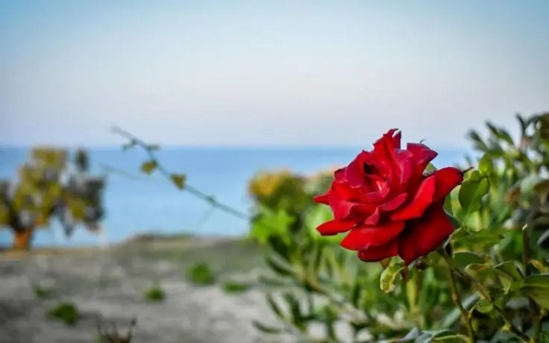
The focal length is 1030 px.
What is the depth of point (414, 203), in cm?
66.0
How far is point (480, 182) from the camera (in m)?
0.756
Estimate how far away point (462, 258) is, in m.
0.864
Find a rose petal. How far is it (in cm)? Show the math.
Location: (372, 235)
Opposite edges: (340, 244), (404, 227)
Apparent size = sqrt((404 - 340)**2 + (244 - 227)**2) = 66 px
True size ~ 4.3 cm
Depth = focal length * true size / apparent size = 1030 * 4.3 / 66 = 67.1 cm
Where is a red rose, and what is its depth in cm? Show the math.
Location: (390, 202)
Opposite edges: (320, 232), (462, 172)
Apparent size = sqrt((462 - 320)**2 + (232 - 172)**2) = 154 px
True size ~ 10.0 cm
Depth = focal length * true size / apparent size = 1030 * 10.0 / 154 = 66.9 cm
